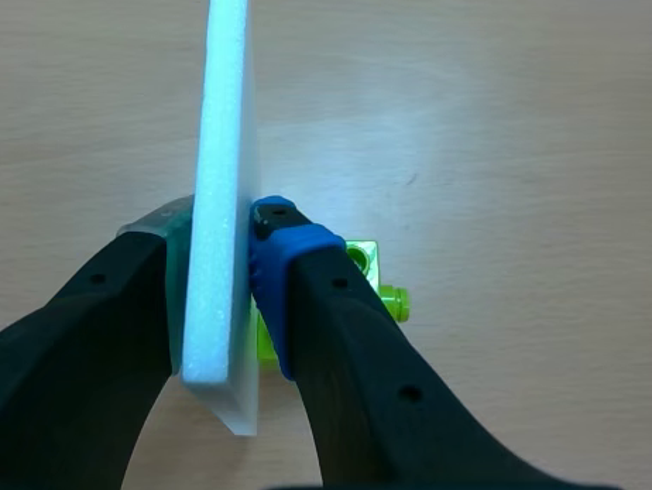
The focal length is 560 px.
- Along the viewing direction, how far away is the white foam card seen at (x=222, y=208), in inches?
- 3.5 in
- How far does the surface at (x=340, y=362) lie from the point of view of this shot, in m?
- 0.074 m
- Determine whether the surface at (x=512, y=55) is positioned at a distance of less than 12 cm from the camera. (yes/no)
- no
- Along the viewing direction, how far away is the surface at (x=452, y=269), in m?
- 0.189 m
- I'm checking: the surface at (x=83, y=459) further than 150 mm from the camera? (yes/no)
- no
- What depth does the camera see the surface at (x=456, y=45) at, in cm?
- 22.2 cm
